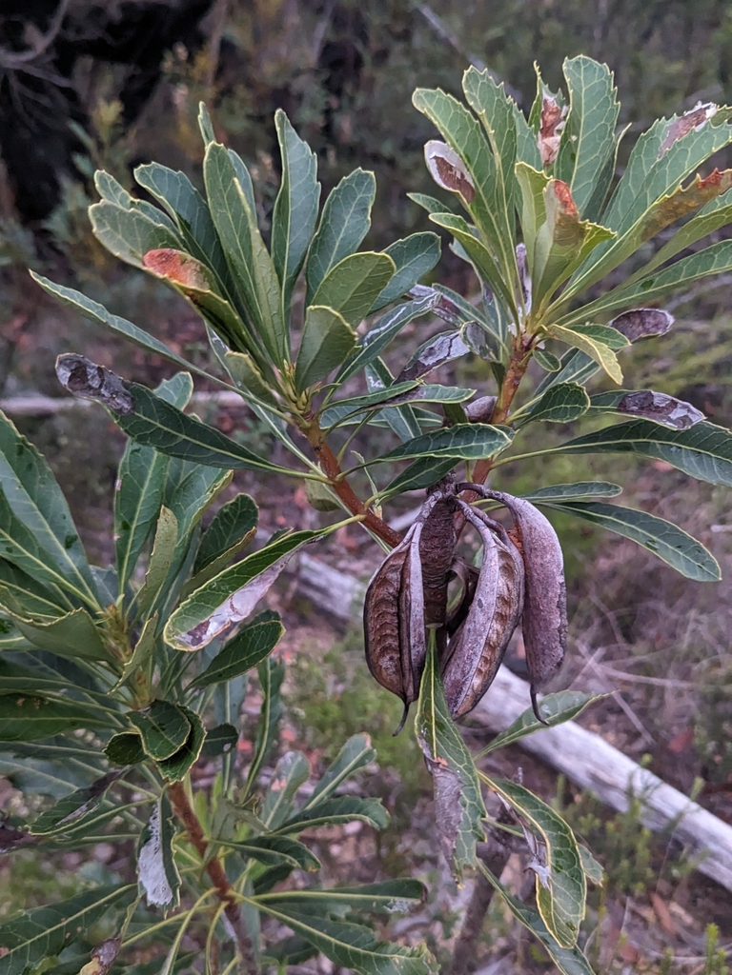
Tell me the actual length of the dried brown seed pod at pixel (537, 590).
The overall length of the dried brown seed pod at pixel (537, 590) works out to 9.5 cm.
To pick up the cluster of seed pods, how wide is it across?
A gripper closing on the cluster of seed pods needs an opening of about 8.8 cm.
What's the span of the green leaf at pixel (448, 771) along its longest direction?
The object referred to as the green leaf at pixel (448, 771) is roughly 10.3 cm long.
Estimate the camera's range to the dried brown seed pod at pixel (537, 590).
Judging by eye, the dried brown seed pod at pixel (537, 590) is 34.5 cm from the camera.
